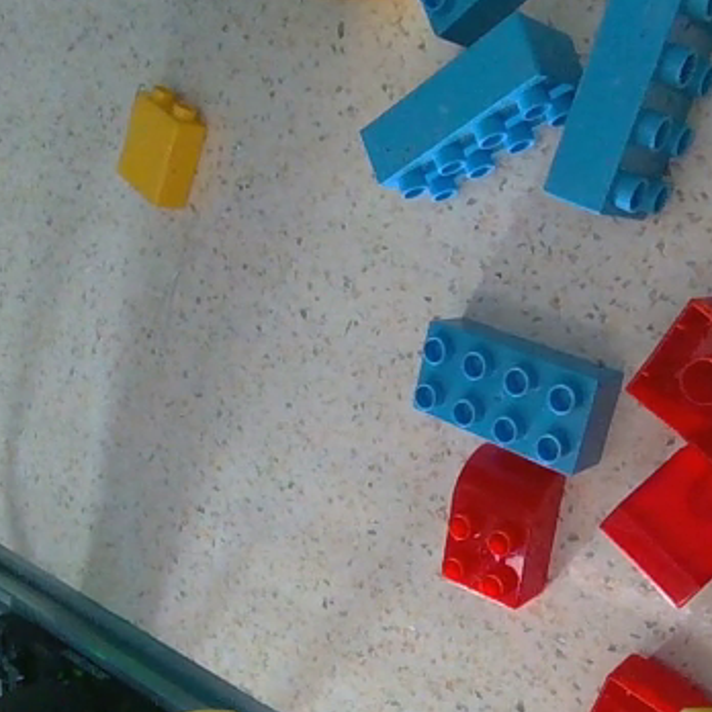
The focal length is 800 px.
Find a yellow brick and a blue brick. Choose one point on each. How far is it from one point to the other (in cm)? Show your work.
Yellow brick: at (166, 131), depth ~ 33.1 cm
Blue brick: at (668, 15), depth ~ 19.2 cm
Gap across the image ~ 17.2 cm
Depth gap = 33.1 - 19.2 = 13.9 cm
Distance = sqrt(gap across the image**2 + depth gap**2) = sqrt(17.2**2 + 13.9**2) = 22.1 cm
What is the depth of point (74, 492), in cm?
45.9
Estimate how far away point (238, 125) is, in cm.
32.7
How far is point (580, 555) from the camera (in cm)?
27.1
